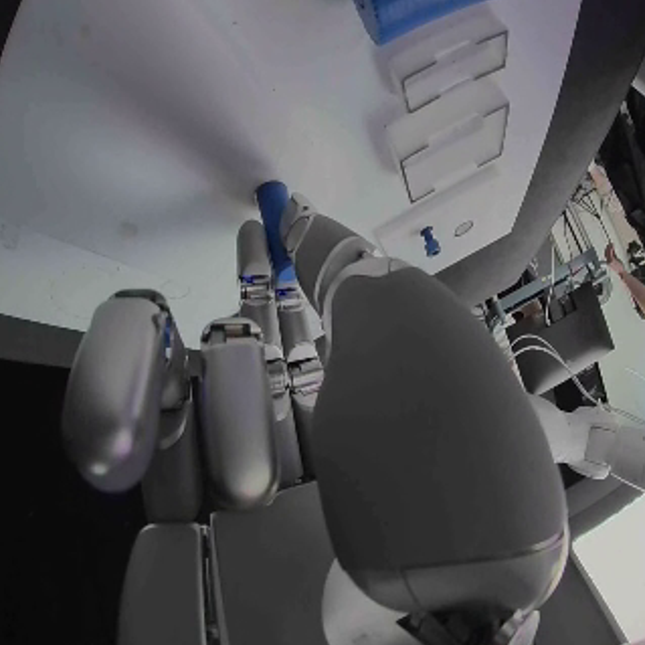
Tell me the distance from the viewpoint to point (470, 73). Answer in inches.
3.7
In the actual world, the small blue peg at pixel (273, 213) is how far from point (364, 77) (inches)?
2.6
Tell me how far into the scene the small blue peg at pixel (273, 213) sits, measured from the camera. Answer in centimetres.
12.4
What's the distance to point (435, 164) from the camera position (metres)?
0.137
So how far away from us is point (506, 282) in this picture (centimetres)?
54.4
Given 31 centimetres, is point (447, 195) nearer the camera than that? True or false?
true
